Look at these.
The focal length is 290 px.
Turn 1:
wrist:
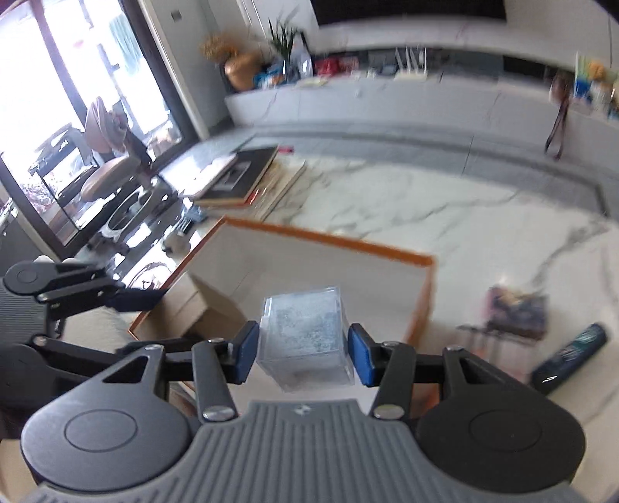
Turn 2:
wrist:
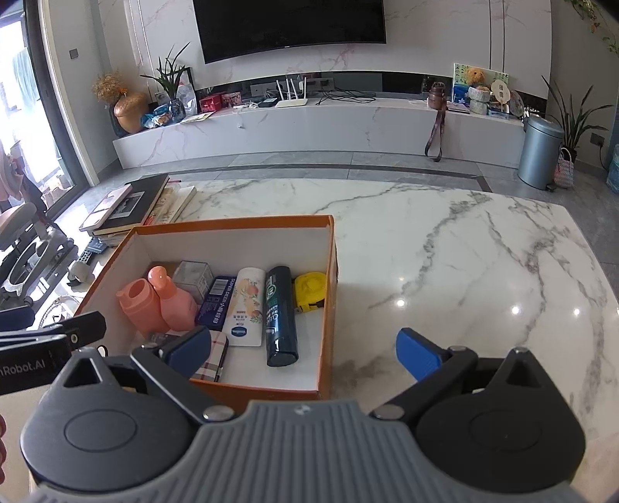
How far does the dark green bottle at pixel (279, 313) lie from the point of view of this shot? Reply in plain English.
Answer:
The dark green bottle at pixel (279, 313) appears at a camera distance of 341 mm.
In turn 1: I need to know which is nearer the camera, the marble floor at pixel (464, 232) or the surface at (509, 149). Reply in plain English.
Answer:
Of the marble floor at pixel (464, 232) and the surface at (509, 149), the one in front from the camera's view is the marble floor at pixel (464, 232).
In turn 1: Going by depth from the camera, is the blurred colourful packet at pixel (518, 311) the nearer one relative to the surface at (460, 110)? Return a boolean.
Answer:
true
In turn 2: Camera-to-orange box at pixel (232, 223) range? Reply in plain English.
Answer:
The depth of the orange box at pixel (232, 223) is 354 mm.
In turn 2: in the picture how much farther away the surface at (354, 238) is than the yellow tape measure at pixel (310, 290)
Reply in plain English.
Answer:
Depth-wise, the surface at (354, 238) exceeds the yellow tape measure at pixel (310, 290) by 102 mm.
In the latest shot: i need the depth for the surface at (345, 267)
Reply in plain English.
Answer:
The camera sees the surface at (345, 267) at a depth of 433 mm.
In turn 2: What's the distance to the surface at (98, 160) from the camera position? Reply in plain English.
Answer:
The surface at (98, 160) has a depth from the camera of 2039 mm.
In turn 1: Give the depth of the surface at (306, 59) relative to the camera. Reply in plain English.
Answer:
The z-distance from the camera to the surface at (306, 59) is 1781 mm.
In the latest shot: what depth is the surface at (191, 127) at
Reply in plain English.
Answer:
The estimated depth of the surface at (191, 127) from the camera is 1807 mm.
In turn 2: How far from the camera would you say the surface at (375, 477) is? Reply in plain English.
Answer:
Looking through the camera, the surface at (375, 477) is about 38 mm away.
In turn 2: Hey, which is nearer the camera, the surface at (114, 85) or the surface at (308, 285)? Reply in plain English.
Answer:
Of the surface at (114, 85) and the surface at (308, 285), the camera is closer to the surface at (308, 285).
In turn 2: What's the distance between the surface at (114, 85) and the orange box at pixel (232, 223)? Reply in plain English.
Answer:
The surface at (114, 85) and the orange box at pixel (232, 223) are 2421 mm apart.
